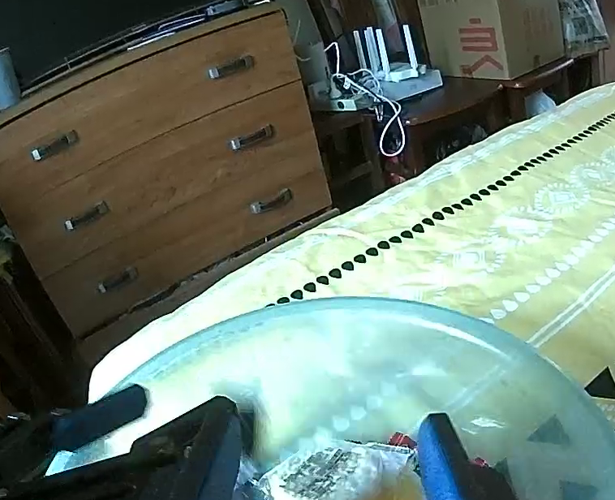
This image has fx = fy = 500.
> What's the camera depth reading for the spot at pixel (230, 112)? Roughly is fine.
110 centimeters
> What distance separates the spot at pixel (129, 224) from the camera? Roughly is fine.
108 centimeters
> I'd like the distance from the camera to the spot at pixel (298, 288). Roughly is fine.
57 centimeters
> How far does the spot at pixel (182, 368) lie from the point of view of this shot? Roughly is fine.
34 centimeters
> Where along the depth axis is the spot at pixel (185, 235), counting from the camera? Roughly is fine.
116 centimeters
> Give me the range from the camera to the spot at pixel (271, 184). Roughly is fine.
122 centimeters
